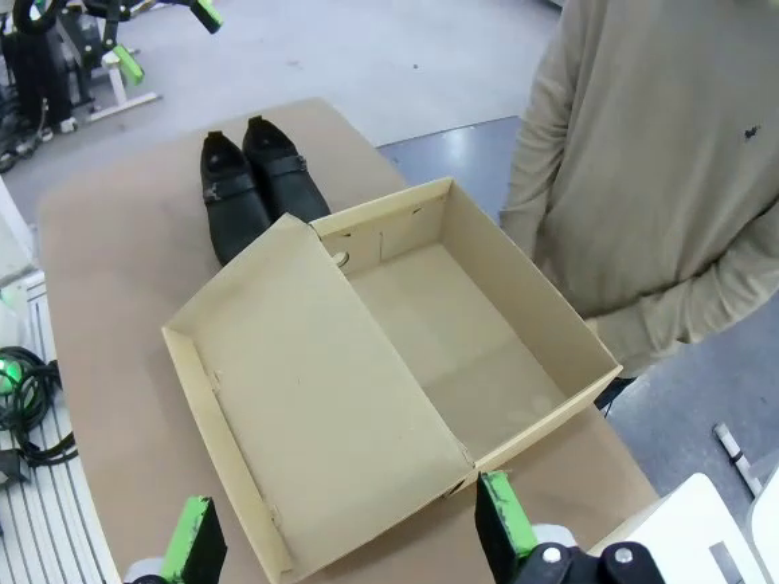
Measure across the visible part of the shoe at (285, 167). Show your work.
True size ≈ 7.5 cm
Opposite edges: (257, 180), (304, 160)
Apparent size = √((304 − 257)² + (180 − 160)²) = 51 px
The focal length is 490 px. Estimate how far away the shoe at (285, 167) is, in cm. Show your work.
Distance from the camera = focal length × true size ÷ apparent size = 490 × 7.5 ÷ 51 = 72.1 cm
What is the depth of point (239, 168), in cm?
65.9
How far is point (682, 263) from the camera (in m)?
0.527
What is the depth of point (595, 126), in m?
0.539
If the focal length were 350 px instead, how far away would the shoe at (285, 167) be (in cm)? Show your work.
Distance from the camera = focal length × true size ÷ apparent size = 350 × 7.5 ÷ 51 = 51.5 cm
